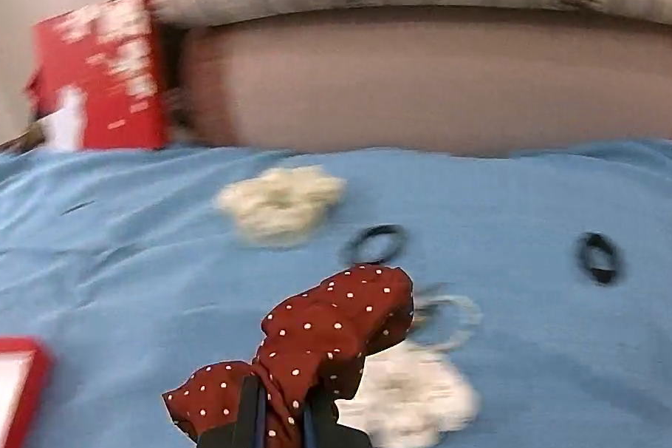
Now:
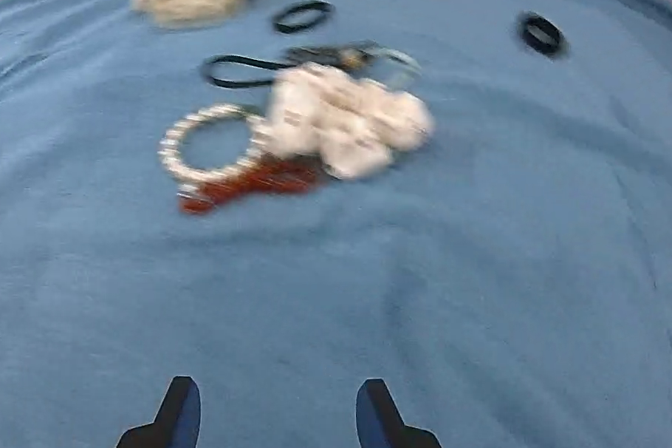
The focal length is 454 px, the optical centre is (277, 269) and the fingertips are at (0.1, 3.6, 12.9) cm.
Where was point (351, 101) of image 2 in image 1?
[405, 383]
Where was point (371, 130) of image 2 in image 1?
[421, 418]
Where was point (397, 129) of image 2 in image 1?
[443, 418]
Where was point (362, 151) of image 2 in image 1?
[411, 437]
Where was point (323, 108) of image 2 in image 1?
[379, 396]
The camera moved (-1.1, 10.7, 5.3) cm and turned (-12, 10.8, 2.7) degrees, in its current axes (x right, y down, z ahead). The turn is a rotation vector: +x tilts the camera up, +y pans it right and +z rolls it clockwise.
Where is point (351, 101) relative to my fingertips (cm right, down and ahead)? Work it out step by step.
In image 1: (405, 383)
Lens distortion: too large to triangulate
Estimated depth ≈ 24.4 cm
Right of the camera ≈ 4.2 cm
Down from the camera ≈ -9.6 cm
From the fingertips = (right, down, depth) - fingertips = (4.2, -9.6, 24.4) - (0.1, 3.6, 12.9) = (4.1, -13.2, 11.5) cm
Is that point where the fingertips would close? no
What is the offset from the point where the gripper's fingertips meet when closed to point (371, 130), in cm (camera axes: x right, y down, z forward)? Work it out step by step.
In image 1: (421, 418)
Lens distortion: too large to triangulate
Estimated depth ≈ 23.4 cm
Right of the camera ≈ 5.1 cm
Down from the camera ≈ -7.5 cm
From the fingertips = (right, down, depth) - fingertips = (5.1, -7.5, 23.4) - (0.1, 3.6, 12.9) = (5.0, -11.1, 10.5) cm
Is that point where the fingertips would close? no
